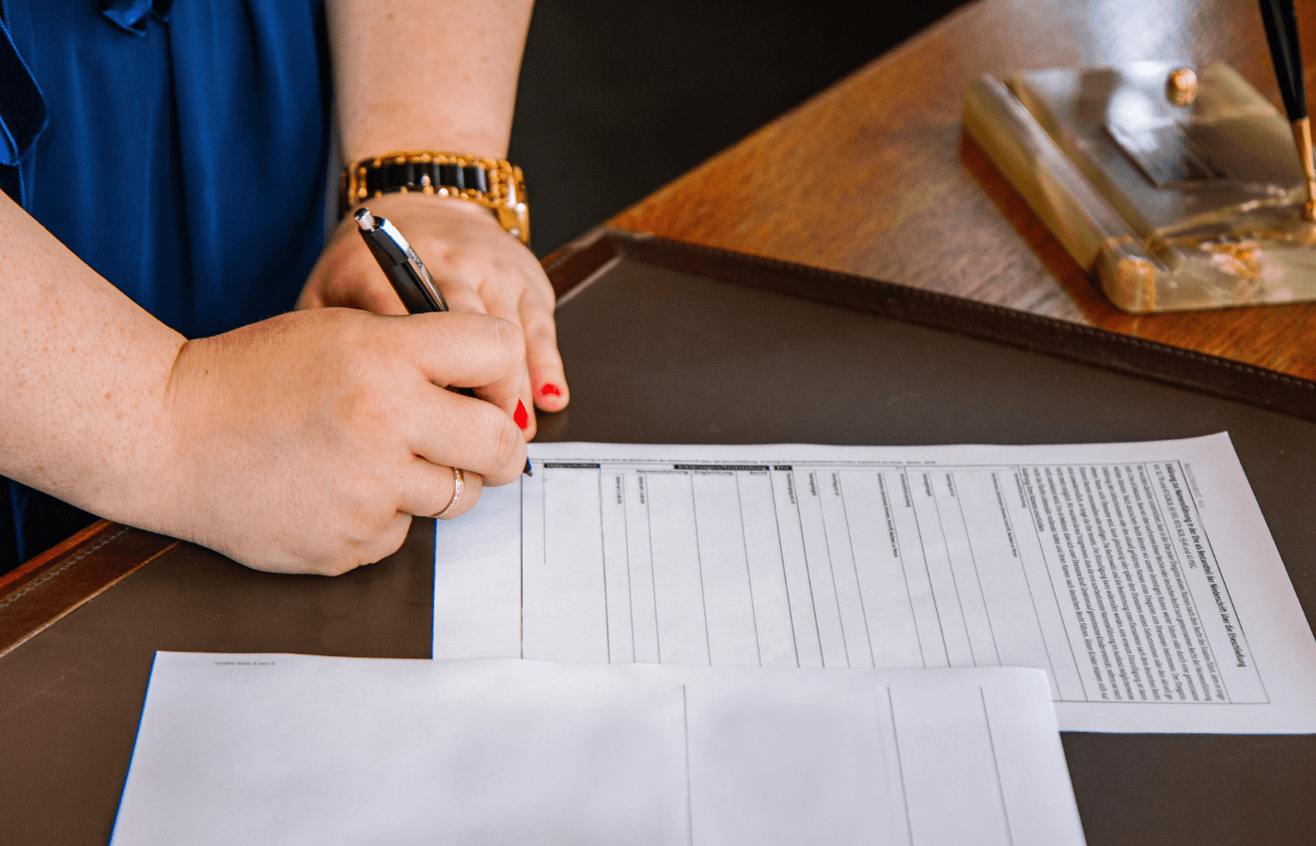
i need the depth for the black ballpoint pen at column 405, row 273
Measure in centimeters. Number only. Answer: 41.2
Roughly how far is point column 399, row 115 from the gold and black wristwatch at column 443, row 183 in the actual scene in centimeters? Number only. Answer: 3.7
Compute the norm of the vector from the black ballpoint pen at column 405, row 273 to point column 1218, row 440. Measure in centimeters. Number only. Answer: 28.2
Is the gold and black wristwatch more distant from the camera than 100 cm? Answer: no
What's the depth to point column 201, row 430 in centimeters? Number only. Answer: 39.0
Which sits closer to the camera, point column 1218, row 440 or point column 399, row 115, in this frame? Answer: point column 1218, row 440
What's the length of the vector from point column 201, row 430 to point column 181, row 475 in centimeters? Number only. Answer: 1.5
